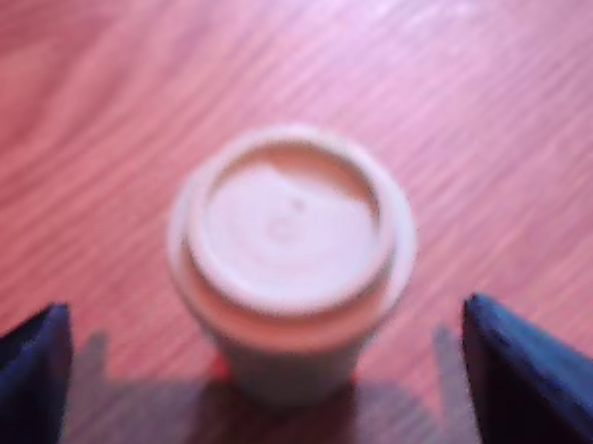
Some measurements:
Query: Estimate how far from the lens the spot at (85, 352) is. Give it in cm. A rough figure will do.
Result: 16 centimetres
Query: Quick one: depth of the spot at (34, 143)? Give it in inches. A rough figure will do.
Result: 7 inches
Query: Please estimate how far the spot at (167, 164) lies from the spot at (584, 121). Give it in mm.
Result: 88 millimetres
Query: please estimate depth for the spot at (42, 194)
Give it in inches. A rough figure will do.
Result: 7 inches
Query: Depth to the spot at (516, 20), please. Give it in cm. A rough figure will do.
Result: 21 centimetres
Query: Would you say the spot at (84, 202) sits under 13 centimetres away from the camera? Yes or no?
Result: no
